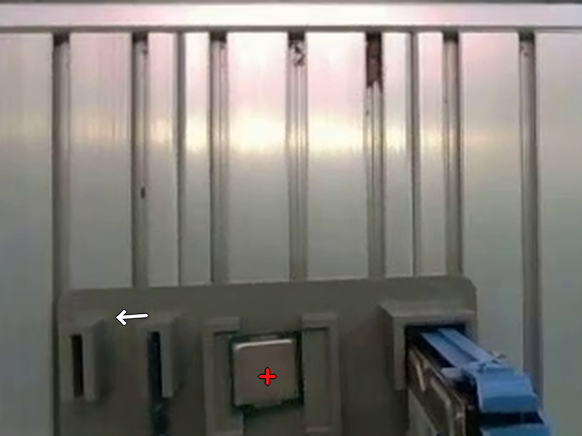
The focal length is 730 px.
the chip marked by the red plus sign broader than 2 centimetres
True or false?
True.
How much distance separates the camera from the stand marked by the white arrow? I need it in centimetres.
35.8 centimetres.
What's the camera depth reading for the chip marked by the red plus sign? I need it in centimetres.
35.2 centimetres.
